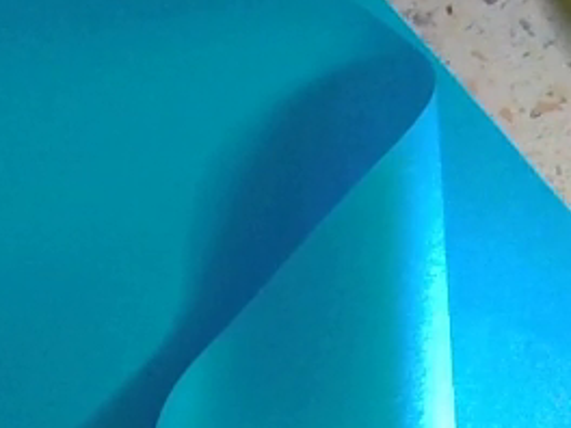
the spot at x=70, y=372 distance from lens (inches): 3.6
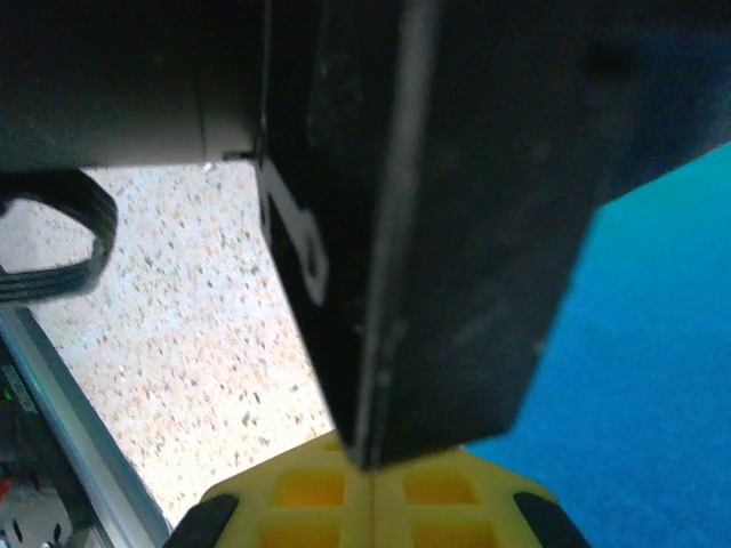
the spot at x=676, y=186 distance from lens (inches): 3.8
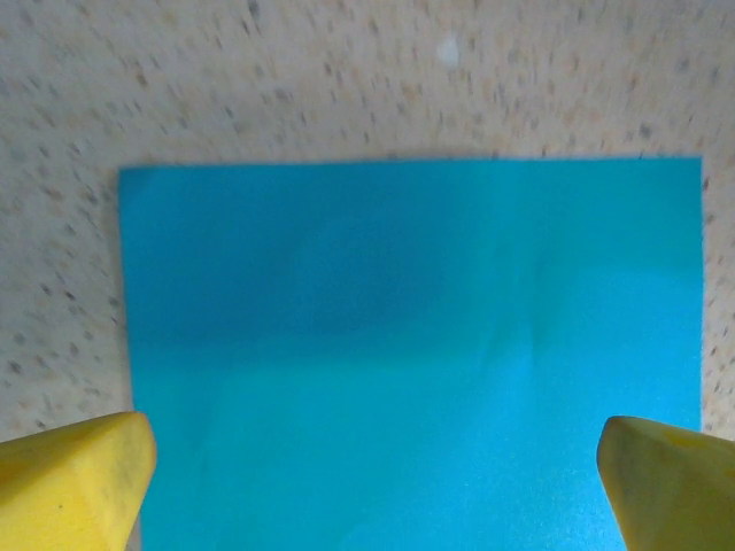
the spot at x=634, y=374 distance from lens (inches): 6.2
